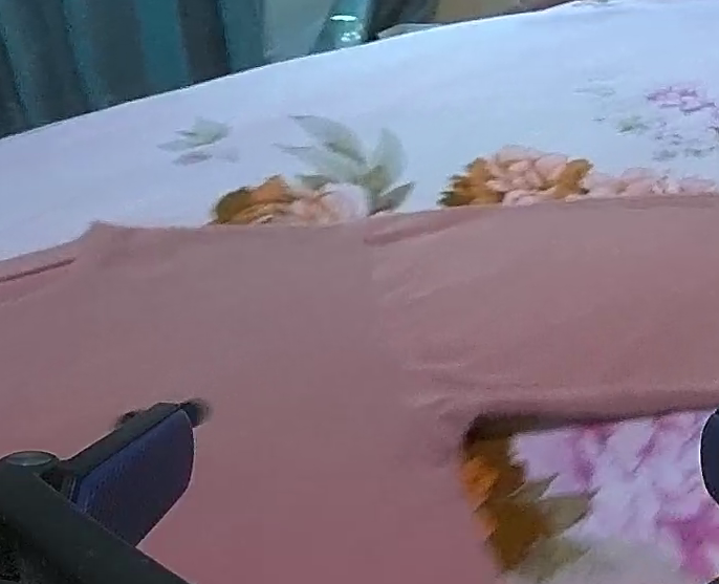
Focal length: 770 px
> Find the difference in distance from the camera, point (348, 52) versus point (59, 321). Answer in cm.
24.6
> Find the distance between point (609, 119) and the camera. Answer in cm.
55.2
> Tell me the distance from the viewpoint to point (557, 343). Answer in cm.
38.1
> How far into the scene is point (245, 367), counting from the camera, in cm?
39.6
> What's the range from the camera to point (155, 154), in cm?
58.6
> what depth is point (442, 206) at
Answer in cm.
49.6
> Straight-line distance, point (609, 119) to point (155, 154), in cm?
34.6
